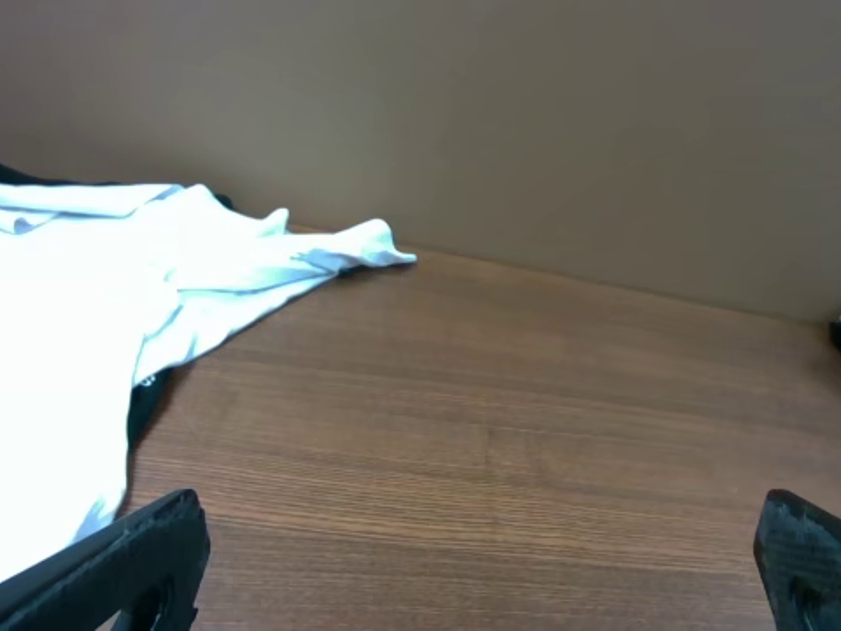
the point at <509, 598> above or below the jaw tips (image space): below
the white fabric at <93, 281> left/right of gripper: left
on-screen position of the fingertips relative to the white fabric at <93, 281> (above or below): below
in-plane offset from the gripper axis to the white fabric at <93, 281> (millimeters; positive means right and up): [-273, -78]
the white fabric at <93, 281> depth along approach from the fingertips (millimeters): 291
